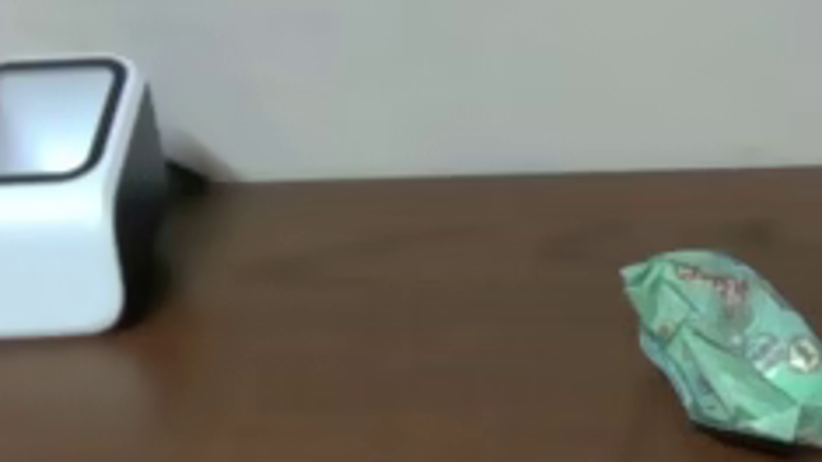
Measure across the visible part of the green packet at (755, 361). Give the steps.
Actual size ≈ 5.3 cm
Edge pixels: (686, 414), (807, 323)
Size in pixels = √((807 − 686)² + (414 − 323)²) = 151 px
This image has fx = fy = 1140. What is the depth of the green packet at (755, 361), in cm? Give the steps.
Distance = focal length × actual size ÷ size in pixels = 1140 × 5.3 ÷ 151 = 40.0 cm
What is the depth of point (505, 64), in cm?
58.1
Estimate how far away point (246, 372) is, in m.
0.453
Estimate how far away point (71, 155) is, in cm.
47.2
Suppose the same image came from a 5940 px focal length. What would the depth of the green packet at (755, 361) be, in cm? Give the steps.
Distance = focal length × actual size ÷ size in pixels = 5940 × 5.3 ÷ 151 = 208.5 cm
